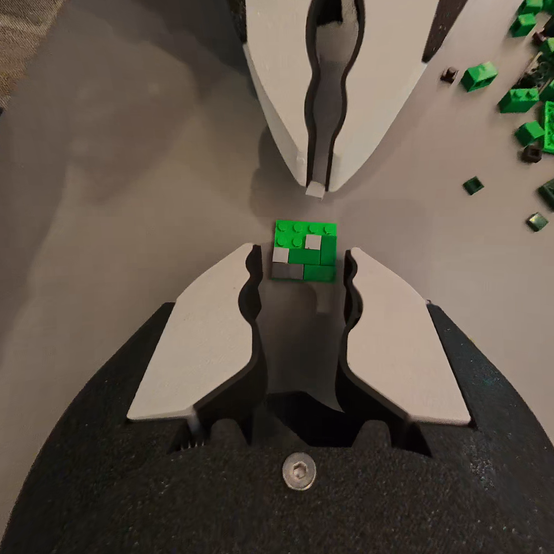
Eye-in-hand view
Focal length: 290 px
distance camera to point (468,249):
15 centimetres.
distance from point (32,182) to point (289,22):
16 centimetres.
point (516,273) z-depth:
14 centimetres.
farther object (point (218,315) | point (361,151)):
Point (361,151).
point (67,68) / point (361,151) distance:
19 centimetres.
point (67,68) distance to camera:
18 centimetres.
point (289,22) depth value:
9 centimetres.
